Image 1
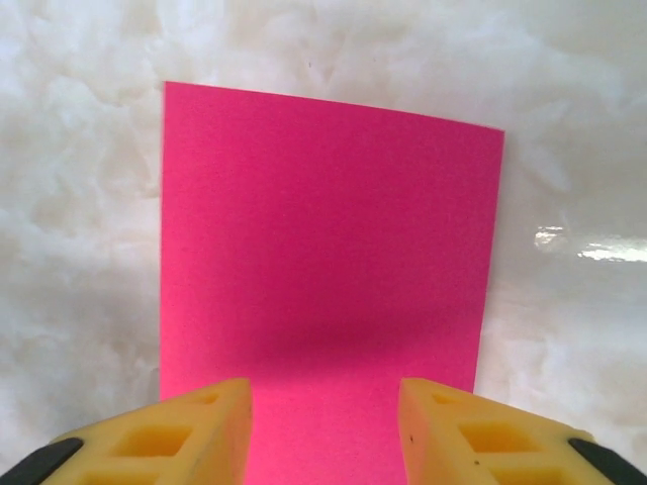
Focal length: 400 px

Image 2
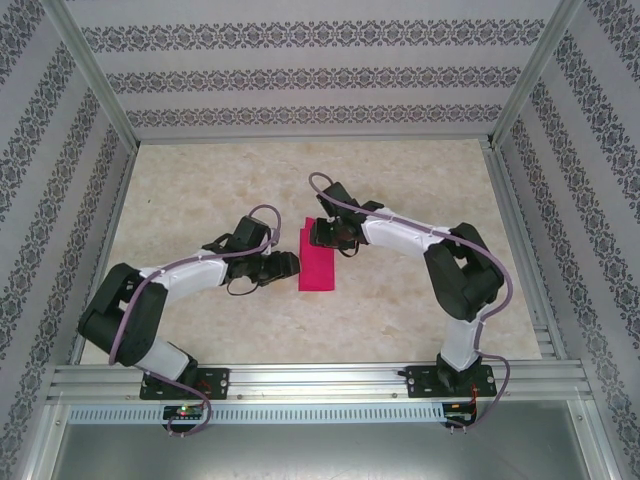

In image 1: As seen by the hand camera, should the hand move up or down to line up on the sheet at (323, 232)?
up

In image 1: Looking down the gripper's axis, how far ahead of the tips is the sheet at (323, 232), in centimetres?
4.2cm

